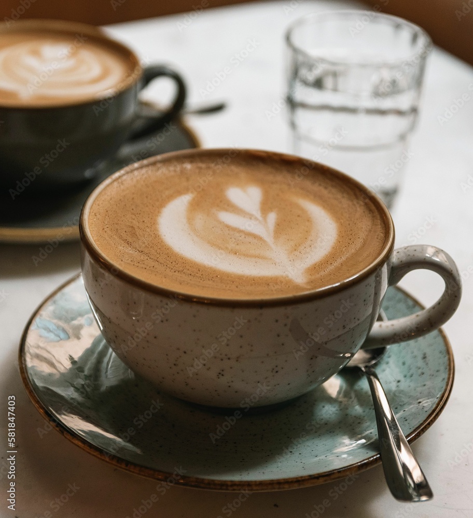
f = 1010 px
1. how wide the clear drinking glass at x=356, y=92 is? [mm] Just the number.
76
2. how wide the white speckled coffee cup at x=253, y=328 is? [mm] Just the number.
119
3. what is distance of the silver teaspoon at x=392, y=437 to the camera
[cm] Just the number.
33.7
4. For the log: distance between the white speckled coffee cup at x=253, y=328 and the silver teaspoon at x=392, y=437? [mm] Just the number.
61
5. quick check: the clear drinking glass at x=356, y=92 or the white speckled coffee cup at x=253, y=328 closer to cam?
white speckled coffee cup
